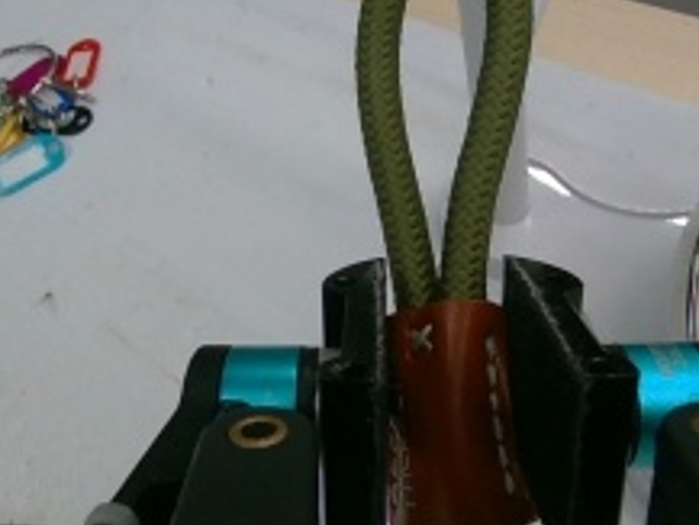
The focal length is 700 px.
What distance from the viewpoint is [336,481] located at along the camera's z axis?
77 millimetres

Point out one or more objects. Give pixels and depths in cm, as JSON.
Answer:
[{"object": "keychain", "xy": [462, 439], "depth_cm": 8.8}]

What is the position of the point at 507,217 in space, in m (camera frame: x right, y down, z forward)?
(0.067, -0.019, 0.298)

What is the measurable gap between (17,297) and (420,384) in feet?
1.064

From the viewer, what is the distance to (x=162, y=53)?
445mm

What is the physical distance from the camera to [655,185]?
0.305 m

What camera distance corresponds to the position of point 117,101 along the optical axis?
430mm

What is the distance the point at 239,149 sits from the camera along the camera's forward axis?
0.384 meters

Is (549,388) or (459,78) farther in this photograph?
(459,78)

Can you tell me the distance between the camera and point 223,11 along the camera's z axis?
454 mm

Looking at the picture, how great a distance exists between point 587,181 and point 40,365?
0.268m

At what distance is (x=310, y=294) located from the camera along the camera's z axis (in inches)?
12.65

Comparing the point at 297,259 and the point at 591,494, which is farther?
the point at 297,259

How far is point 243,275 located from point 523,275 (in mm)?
255

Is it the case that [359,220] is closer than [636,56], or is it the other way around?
[359,220]

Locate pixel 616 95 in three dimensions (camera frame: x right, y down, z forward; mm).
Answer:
(132, -82, 343)

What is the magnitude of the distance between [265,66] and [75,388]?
0.210 m

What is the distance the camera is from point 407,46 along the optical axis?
0.398 m
